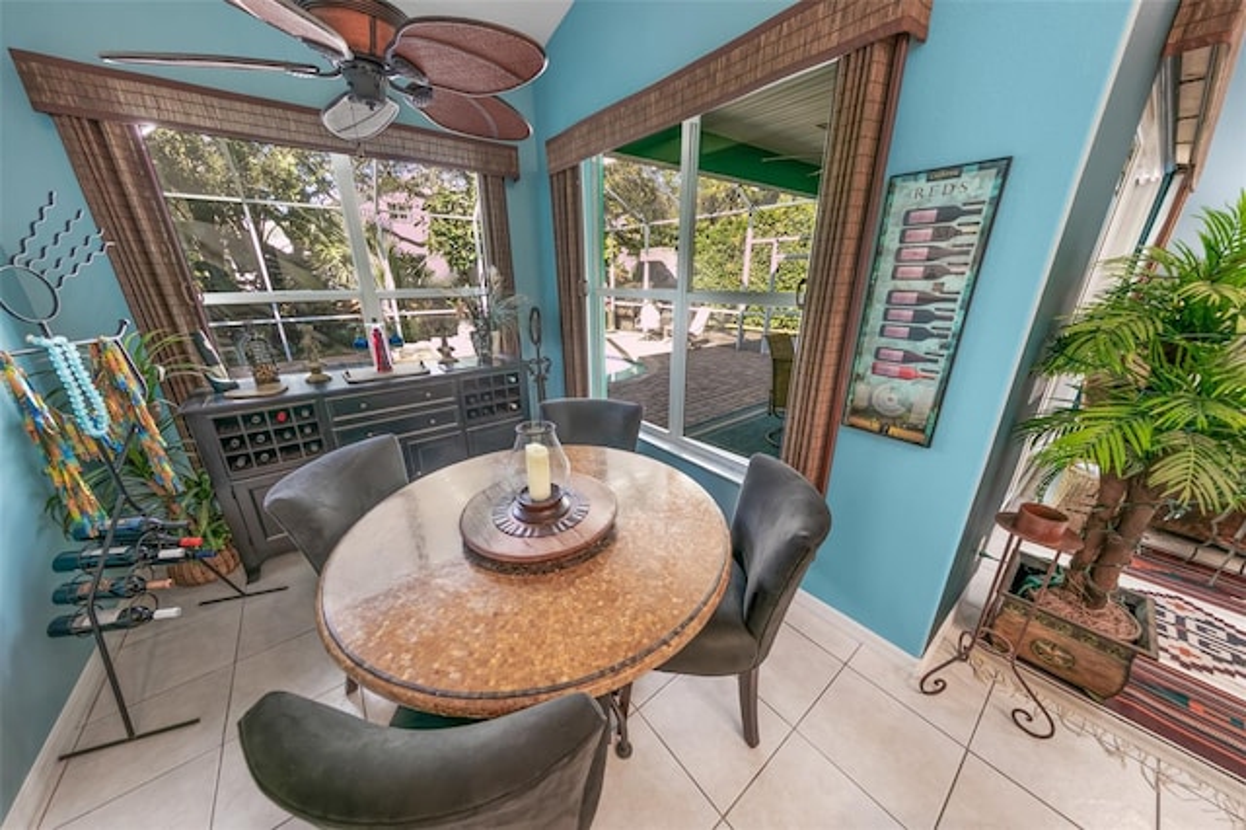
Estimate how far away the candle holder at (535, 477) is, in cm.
115.5
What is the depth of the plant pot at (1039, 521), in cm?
133.3
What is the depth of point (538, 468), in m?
1.113
